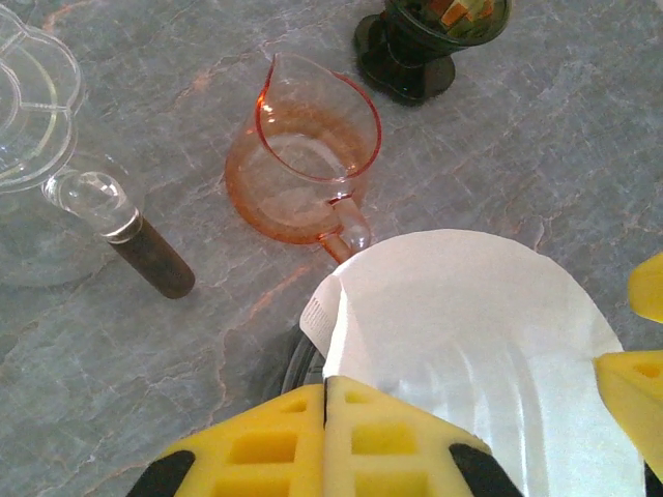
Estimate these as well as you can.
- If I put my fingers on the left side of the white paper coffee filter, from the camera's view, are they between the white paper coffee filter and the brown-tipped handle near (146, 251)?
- Yes
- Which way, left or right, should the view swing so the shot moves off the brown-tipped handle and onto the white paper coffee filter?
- Right
